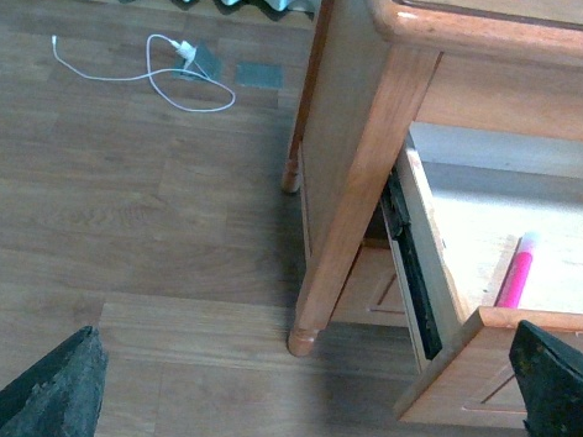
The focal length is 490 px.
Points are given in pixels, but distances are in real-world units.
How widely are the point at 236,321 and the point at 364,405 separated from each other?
0.225 m

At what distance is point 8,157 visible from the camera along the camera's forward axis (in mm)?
917

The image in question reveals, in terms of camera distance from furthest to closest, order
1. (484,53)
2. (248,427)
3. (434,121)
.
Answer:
(248,427)
(434,121)
(484,53)

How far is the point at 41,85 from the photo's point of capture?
109.1 cm

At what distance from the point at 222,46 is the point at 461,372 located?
1.213 metres

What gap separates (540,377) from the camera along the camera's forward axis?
0.091 meters

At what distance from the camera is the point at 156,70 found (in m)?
1.213

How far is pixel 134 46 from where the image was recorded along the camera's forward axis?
1.280m

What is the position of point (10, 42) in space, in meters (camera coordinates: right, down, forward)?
(-0.696, -0.437, 1.191)

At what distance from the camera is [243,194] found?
0.961 meters

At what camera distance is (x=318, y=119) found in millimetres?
721

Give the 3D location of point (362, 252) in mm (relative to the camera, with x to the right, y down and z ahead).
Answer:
(76, 37, 539)

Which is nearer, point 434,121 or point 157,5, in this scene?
point 434,121

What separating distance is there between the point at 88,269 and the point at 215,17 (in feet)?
3.188

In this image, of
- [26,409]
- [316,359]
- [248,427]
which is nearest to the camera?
[26,409]

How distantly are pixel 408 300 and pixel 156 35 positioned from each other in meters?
1.171

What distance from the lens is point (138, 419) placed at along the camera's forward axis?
61.6 cm

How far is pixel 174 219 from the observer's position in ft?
2.895

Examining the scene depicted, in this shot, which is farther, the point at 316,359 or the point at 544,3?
the point at 316,359

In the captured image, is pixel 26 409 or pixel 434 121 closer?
pixel 26 409

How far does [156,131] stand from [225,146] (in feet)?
0.499

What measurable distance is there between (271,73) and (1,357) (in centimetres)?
93.0

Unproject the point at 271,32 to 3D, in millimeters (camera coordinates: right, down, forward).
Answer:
(-62, -536, 1456)
